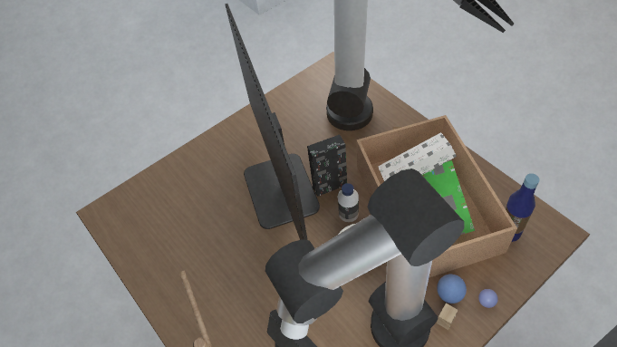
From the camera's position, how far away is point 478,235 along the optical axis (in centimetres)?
130.5

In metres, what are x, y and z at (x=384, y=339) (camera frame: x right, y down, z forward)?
(0.168, 0.367, 1.139)

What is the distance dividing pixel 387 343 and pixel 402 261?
1.220 ft

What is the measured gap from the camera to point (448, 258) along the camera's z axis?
1.195 meters

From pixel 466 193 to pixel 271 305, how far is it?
596 millimetres

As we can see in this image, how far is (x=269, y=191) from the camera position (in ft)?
4.705

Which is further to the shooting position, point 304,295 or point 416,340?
point 416,340

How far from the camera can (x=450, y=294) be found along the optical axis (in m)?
1.165

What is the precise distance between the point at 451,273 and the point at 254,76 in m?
0.667

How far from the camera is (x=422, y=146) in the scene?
131.5 centimetres

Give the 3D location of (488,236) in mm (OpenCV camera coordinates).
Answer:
(414, 144, 1172)

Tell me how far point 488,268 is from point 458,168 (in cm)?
28.7

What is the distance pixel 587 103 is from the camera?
8.154 ft

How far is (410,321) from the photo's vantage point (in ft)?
3.407

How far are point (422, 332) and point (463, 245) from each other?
0.217 meters

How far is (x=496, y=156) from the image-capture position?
234.4 centimetres

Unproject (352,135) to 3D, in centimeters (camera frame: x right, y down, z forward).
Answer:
(13.3, -11.4, 154.2)

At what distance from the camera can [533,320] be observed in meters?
1.888

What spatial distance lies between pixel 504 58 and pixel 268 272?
224.6cm
